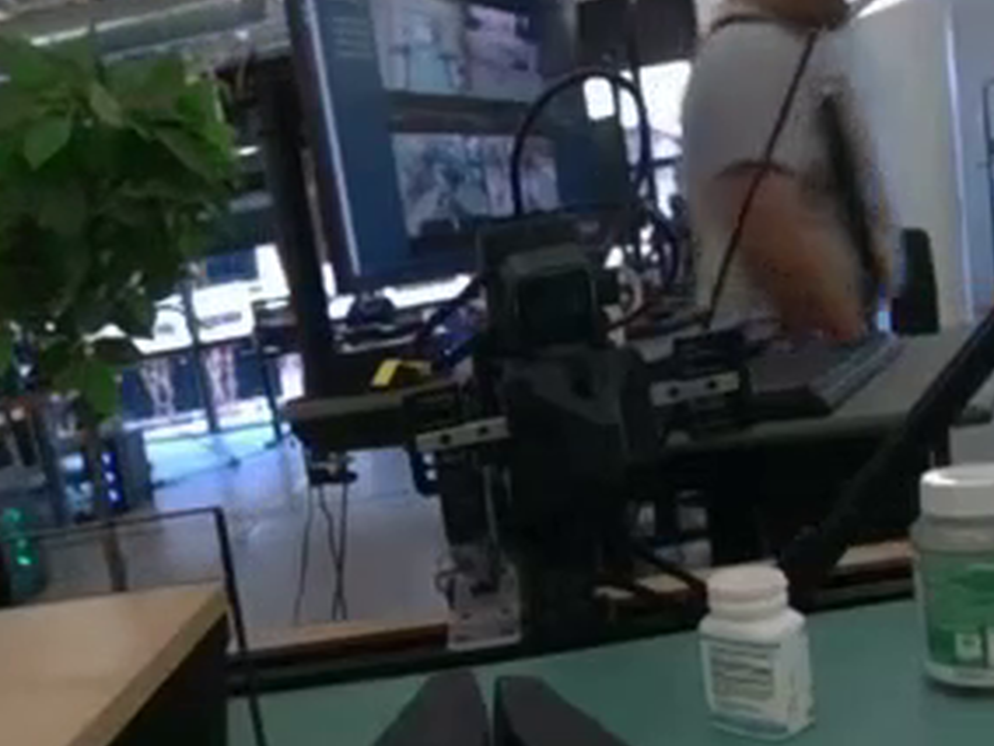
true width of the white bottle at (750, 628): 5 cm
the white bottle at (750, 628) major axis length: 9 cm
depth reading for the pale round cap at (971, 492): 58 cm
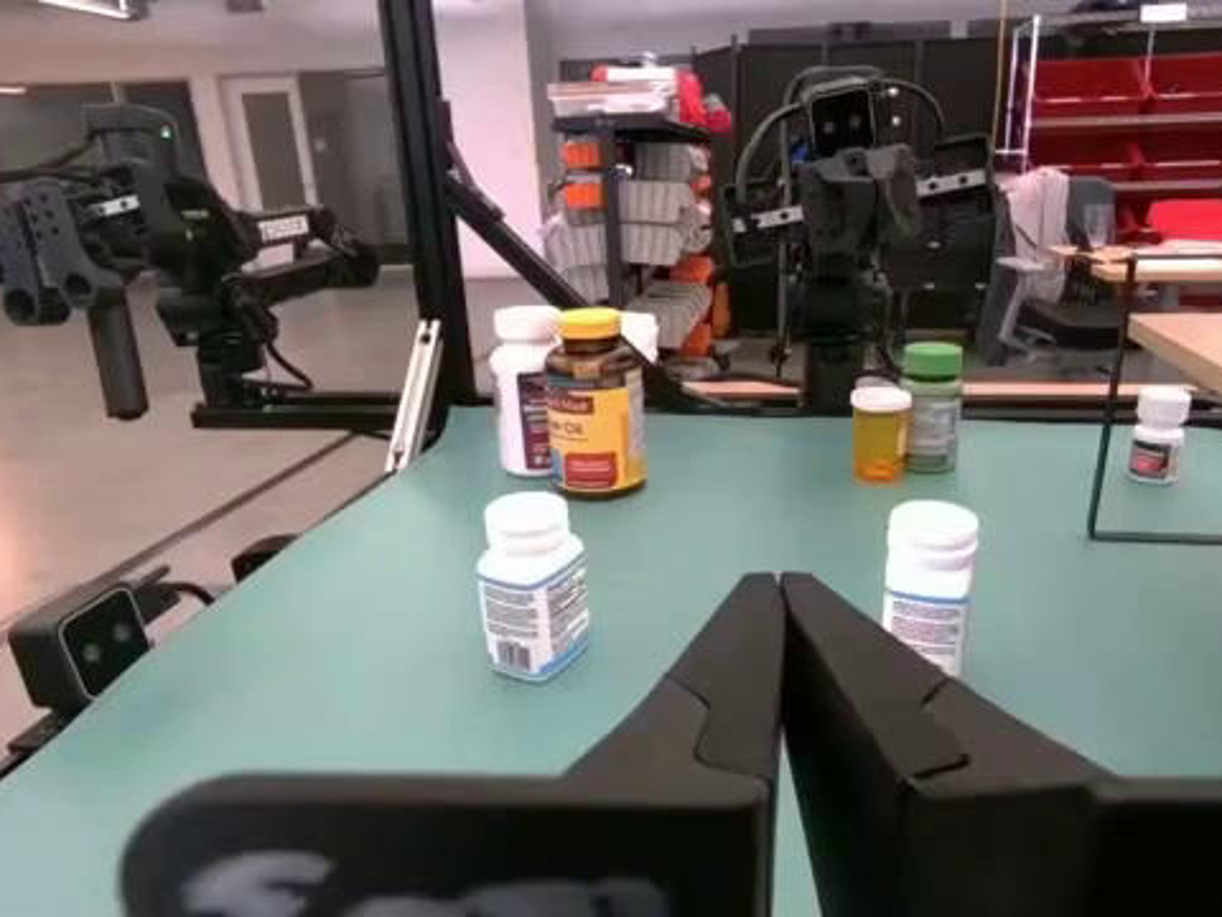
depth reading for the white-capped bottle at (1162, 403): 60 cm
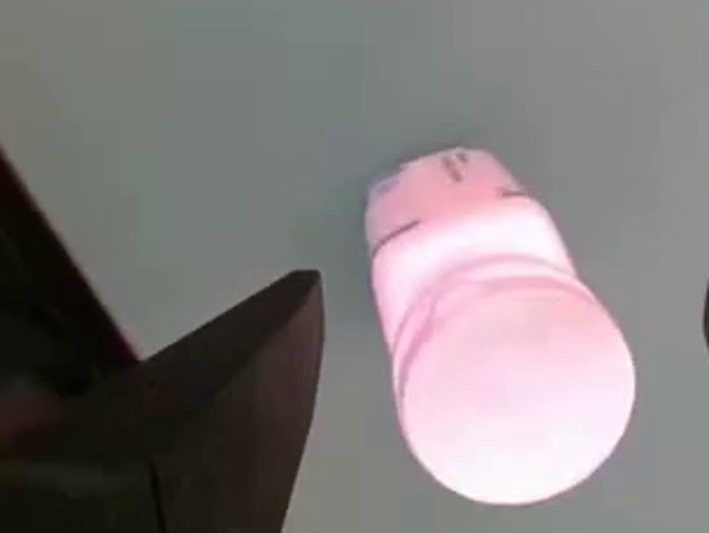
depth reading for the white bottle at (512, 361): 13 cm
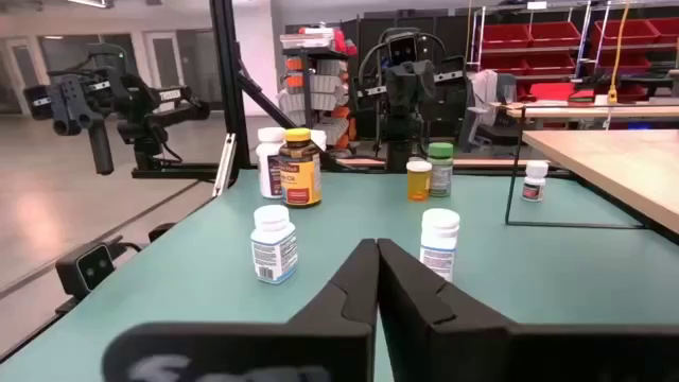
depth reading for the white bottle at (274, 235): 38 cm
